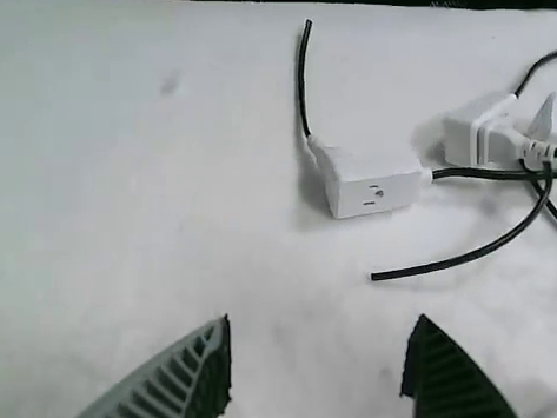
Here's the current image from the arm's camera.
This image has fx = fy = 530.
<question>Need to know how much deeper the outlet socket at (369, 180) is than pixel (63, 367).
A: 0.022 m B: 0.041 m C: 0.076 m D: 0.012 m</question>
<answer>B</answer>
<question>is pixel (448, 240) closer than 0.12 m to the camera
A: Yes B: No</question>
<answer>B</answer>
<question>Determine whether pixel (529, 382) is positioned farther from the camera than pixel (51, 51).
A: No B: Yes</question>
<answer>A</answer>
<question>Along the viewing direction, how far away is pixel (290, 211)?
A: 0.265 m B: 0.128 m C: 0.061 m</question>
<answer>A</answer>
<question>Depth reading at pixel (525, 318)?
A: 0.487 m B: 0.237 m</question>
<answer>B</answer>
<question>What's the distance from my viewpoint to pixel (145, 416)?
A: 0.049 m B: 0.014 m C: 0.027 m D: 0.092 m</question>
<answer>D</answer>
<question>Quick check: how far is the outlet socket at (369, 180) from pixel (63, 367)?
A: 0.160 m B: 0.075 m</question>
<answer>A</answer>
